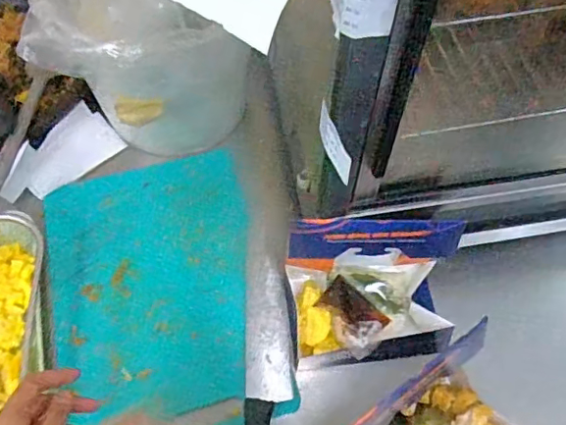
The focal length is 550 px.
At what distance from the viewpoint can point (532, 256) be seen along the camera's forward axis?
3.454 feet

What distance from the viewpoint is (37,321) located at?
62.4 centimetres

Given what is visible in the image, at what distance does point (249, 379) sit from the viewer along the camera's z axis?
60.7 centimetres

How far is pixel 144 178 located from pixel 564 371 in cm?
85.9

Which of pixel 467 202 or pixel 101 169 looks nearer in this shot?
pixel 467 202

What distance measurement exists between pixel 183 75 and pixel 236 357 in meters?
0.339

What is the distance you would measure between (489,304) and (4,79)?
0.964 meters

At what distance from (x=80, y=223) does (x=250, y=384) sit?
287 millimetres

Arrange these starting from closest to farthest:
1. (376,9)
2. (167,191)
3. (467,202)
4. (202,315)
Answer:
(376,9) < (467,202) < (202,315) < (167,191)

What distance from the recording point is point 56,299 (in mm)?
640

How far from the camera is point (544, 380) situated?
3.574 ft

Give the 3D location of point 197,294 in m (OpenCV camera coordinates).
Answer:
(-0.103, 0.098, 0.665)

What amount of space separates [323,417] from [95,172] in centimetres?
43.9

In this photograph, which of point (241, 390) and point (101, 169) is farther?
point (101, 169)

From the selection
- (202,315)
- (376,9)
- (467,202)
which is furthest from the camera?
(202,315)

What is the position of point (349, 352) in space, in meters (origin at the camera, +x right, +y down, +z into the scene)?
(0.070, 0.148, 0.589)

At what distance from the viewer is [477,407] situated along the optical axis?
0.558 meters

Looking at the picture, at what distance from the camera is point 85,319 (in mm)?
640

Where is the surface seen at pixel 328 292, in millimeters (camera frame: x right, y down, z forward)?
(49, 88, 608)

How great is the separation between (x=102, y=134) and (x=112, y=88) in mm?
158

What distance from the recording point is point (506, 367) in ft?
3.720

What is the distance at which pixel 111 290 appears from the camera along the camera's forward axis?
66.2 cm

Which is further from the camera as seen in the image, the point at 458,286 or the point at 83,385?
the point at 458,286
